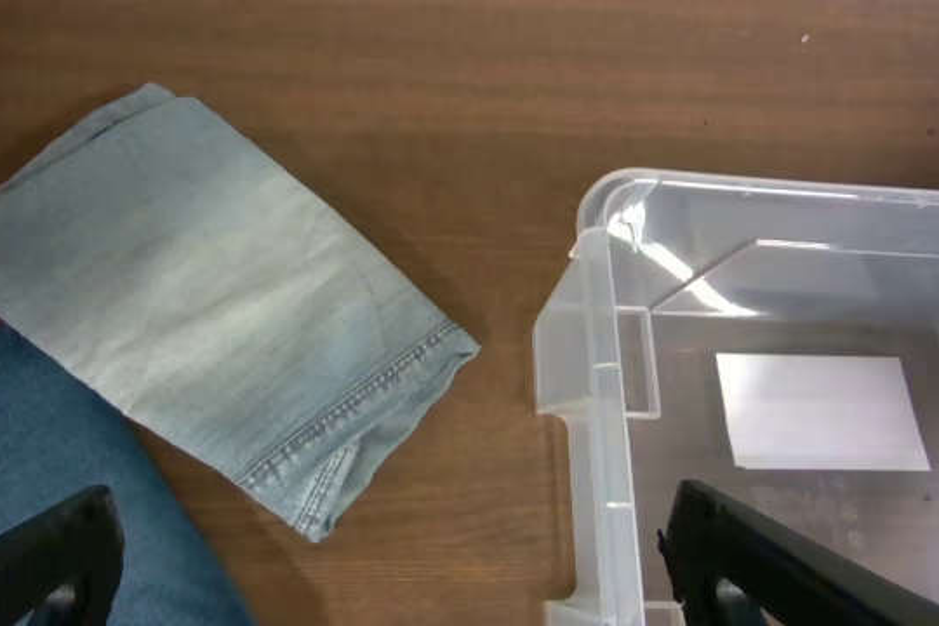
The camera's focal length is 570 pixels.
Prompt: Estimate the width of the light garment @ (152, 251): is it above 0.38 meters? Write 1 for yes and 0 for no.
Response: 0

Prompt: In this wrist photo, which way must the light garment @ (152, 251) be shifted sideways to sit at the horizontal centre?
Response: right

